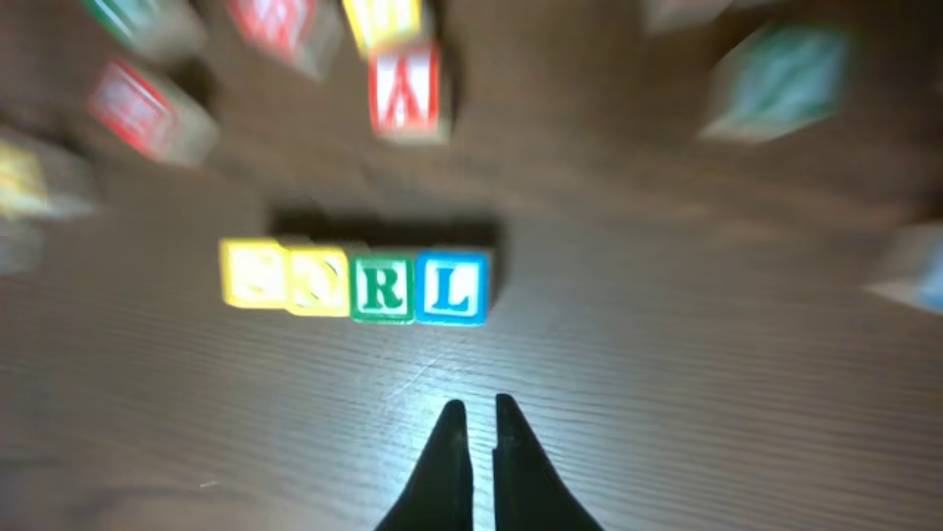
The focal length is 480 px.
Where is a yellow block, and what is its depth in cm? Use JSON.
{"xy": [318, 270], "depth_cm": 22.1}
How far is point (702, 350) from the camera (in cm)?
22.3
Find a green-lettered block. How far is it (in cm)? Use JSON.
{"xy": [380, 272], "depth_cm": 21.6}
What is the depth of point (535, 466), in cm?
6.6
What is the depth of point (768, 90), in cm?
18.1
